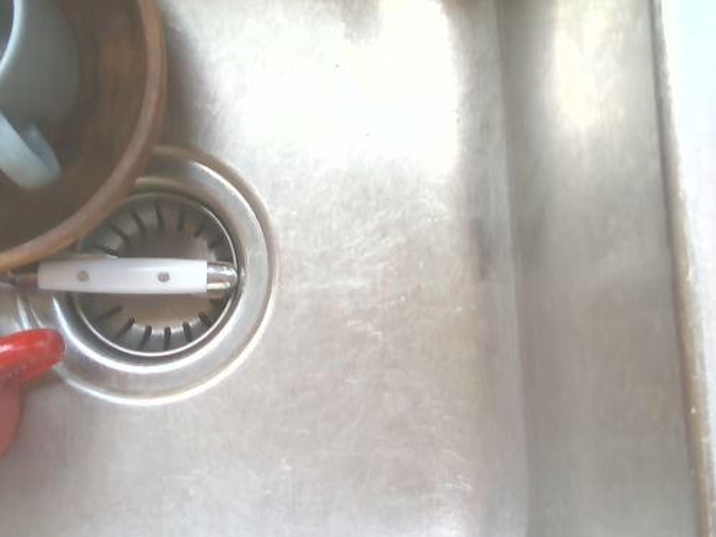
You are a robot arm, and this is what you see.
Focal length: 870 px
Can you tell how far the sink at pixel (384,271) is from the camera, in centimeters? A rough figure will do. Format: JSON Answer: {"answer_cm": 40}
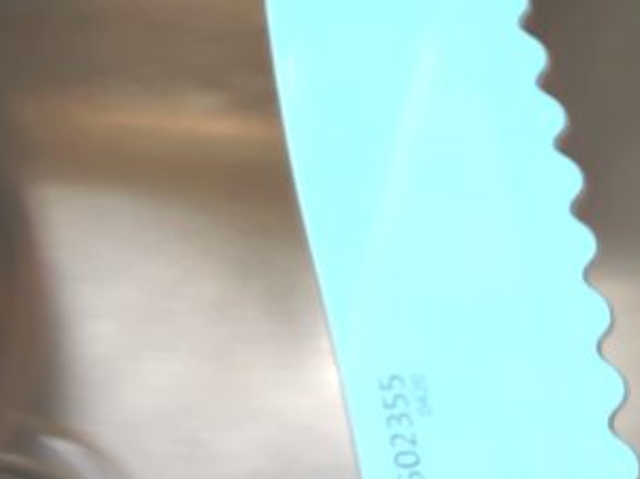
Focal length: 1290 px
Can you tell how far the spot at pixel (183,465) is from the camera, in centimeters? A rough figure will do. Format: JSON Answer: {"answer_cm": 42}
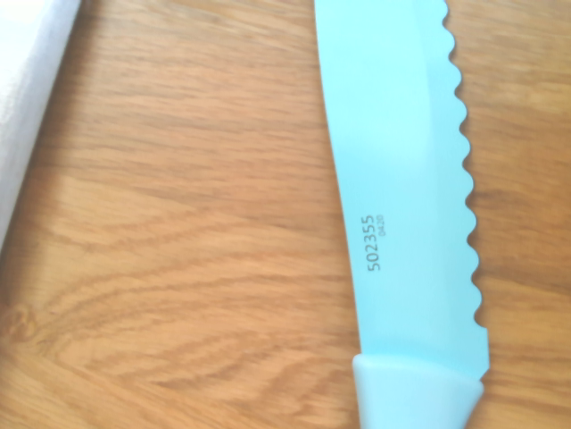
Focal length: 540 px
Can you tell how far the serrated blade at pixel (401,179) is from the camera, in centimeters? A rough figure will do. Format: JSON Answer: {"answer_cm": 14}
